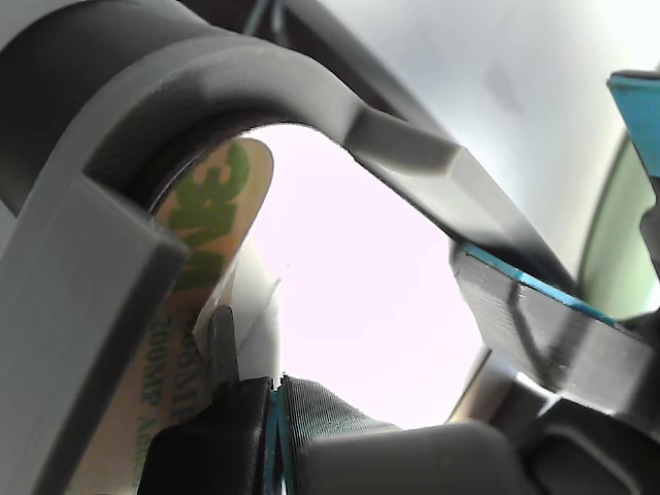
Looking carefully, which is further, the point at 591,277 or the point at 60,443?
the point at 591,277

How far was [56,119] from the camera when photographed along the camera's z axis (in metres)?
0.105

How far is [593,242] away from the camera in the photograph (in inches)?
23.11

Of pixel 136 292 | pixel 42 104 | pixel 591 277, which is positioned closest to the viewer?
pixel 136 292

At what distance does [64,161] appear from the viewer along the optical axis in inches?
3.64

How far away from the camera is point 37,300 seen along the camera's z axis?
86 mm

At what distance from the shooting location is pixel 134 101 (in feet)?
0.302

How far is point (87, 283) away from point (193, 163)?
0.024 meters

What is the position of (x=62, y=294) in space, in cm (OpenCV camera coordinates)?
(-3.5, 0.4, 8.4)

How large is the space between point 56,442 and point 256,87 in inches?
2.41

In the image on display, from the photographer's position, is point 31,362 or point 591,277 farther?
point 591,277

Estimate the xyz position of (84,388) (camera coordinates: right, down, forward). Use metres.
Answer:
(-0.030, 0.015, 0.078)

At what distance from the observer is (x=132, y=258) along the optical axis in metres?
0.079

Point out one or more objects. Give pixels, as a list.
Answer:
- protective film (211, 268)

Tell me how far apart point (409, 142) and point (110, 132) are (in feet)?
0.177

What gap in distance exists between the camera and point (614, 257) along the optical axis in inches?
23.28

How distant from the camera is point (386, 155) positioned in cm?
12.5
